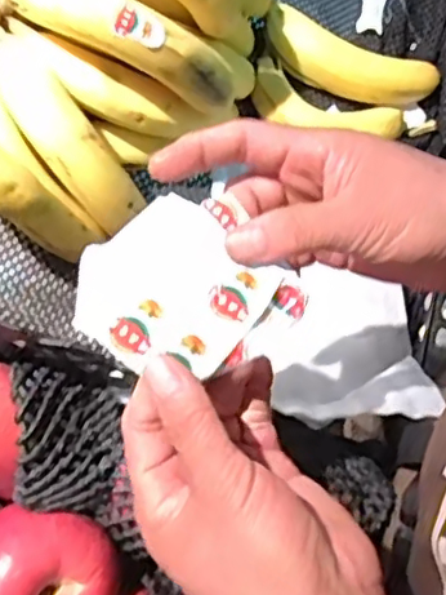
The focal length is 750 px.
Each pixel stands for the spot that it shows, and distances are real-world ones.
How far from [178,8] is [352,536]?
360 millimetres

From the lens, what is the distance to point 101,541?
1.551ft

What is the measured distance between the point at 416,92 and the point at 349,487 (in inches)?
15.57

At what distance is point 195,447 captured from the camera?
0.993ft

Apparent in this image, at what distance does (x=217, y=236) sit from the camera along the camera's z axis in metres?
0.335

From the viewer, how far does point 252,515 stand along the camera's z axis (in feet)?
0.951

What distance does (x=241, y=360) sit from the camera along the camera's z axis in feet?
1.091

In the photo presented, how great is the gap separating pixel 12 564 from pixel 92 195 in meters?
0.225

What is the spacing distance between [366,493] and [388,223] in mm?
196

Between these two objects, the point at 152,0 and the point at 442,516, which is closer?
the point at 442,516

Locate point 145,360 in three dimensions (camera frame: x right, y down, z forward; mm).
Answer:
(-32, 26, 321)

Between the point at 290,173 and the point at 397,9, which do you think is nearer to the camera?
the point at 290,173

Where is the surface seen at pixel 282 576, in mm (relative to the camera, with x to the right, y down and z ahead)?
(23, 101, 285)

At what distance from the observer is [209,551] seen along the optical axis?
0.297 meters

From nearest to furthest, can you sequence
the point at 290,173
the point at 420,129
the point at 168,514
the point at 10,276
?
the point at 168,514
the point at 290,173
the point at 10,276
the point at 420,129

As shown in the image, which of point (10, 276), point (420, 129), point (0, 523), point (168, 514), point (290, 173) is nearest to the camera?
point (168, 514)

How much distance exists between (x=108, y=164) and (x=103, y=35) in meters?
0.084

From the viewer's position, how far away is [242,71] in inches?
23.17

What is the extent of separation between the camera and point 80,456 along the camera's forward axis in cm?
46.4

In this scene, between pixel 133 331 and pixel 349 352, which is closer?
pixel 133 331

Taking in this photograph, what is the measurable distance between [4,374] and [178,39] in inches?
9.09

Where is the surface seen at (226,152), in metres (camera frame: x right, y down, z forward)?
(0.002, -0.066, 0.341)

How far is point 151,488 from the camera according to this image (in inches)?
12.78
